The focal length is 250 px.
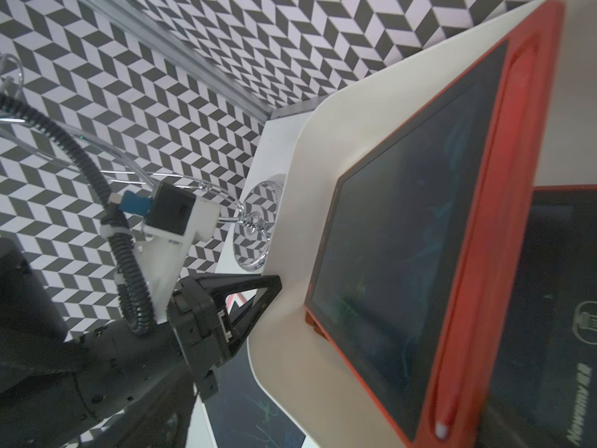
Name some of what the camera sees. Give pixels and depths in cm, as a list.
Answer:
- storage box (308, 154): 26.9 cm

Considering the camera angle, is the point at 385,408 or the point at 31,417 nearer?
the point at 385,408

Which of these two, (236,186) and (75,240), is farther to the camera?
(236,186)

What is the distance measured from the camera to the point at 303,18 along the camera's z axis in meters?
0.305

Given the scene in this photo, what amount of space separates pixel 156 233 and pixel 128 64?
44.5 centimetres

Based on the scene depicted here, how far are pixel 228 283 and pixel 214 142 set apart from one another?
446mm

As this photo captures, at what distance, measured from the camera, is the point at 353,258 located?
203 mm

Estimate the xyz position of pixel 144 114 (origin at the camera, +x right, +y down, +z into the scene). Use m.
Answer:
(-0.304, -0.200, 0.486)

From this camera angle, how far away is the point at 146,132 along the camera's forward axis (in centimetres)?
49.5

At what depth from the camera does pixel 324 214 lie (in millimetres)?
293

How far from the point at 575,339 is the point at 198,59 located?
0.601m

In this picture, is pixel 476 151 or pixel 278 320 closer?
pixel 476 151

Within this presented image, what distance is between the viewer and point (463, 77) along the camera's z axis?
13.9cm

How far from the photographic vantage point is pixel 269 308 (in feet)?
0.842

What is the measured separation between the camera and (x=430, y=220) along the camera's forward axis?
0.129 m

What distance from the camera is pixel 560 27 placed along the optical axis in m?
0.096

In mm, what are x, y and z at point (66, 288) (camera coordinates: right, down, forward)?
(-465, 120, 482)

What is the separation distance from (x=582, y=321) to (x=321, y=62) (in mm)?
364
